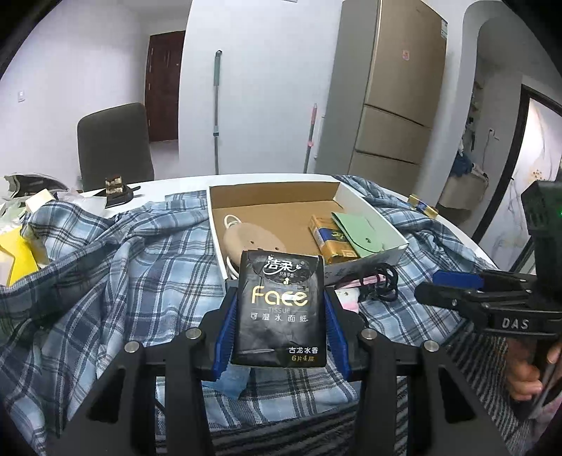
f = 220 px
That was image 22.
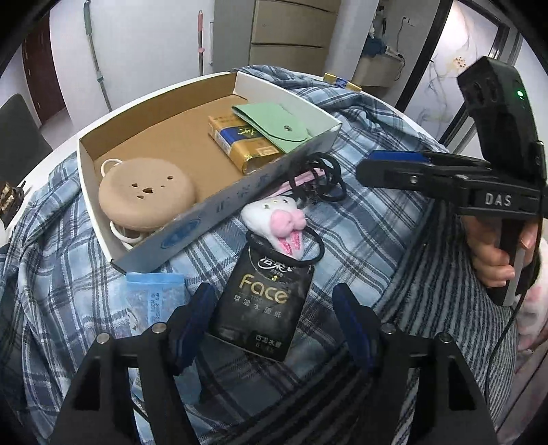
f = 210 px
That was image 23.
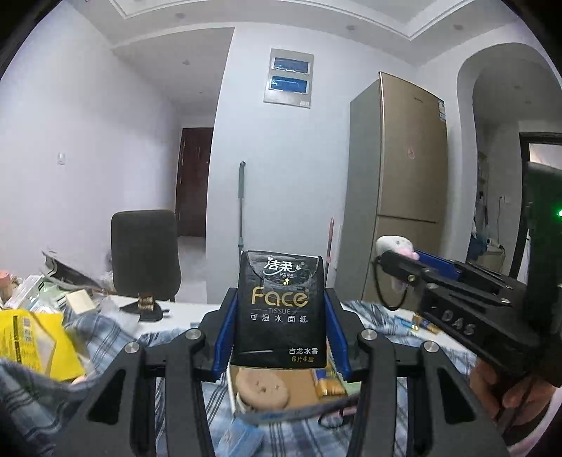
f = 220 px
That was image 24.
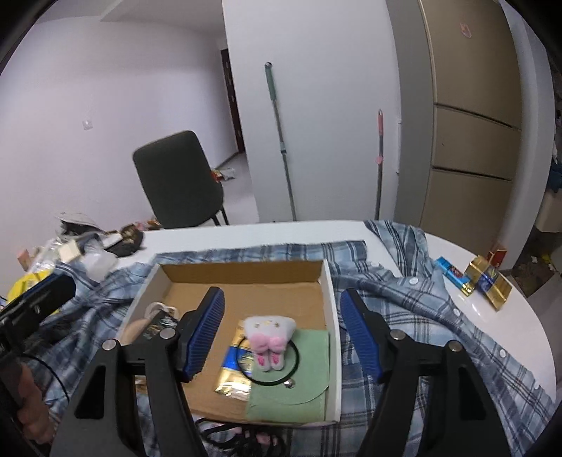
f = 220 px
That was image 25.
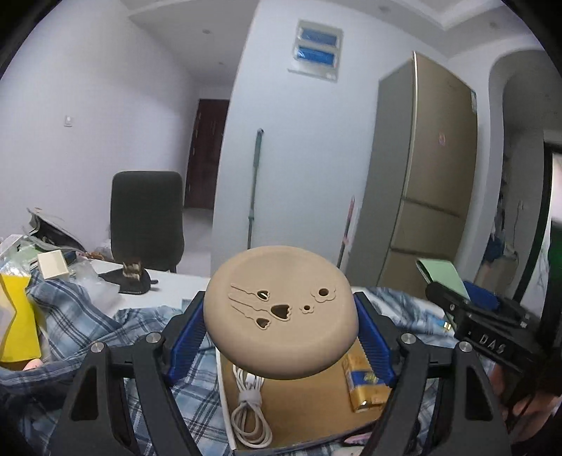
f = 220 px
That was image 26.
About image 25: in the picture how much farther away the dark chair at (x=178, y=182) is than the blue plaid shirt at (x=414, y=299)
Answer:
About 78.0 cm
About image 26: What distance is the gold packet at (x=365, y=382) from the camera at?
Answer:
About 19.9 cm
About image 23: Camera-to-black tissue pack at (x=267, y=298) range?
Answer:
About 11.6 cm
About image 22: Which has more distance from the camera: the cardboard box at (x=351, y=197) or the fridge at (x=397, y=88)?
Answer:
The fridge
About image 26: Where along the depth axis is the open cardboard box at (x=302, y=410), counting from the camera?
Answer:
About 17.6 cm
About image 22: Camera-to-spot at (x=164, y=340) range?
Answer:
About 14.6 cm
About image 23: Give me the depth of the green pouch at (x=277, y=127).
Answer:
About 20.1 cm
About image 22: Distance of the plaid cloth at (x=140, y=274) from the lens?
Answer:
About 20.4 cm
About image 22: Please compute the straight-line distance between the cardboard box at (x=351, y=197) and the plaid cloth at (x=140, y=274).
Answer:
About 34.2 cm
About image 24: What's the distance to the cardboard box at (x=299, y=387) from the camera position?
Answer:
About 27.9 cm
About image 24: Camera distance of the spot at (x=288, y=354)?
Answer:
About 9.0 cm
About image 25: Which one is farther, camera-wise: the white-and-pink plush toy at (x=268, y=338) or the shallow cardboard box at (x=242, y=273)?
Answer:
The shallow cardboard box
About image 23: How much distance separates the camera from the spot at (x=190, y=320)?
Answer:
About 7.9 cm
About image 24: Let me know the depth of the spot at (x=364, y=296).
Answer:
About 111.4 cm
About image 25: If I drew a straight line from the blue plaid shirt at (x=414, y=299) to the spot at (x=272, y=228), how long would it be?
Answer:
About 28.2 cm
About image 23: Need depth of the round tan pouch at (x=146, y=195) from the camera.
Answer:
About 12.8 cm
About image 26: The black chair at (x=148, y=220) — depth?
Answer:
About 85.8 cm
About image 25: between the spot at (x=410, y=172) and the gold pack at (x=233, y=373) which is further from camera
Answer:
The spot at (x=410, y=172)
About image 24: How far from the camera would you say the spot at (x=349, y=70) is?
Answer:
About 126.7 cm
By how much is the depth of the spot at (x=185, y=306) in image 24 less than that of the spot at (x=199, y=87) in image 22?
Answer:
52.2 cm
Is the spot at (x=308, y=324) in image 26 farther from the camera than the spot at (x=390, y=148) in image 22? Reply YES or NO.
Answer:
NO
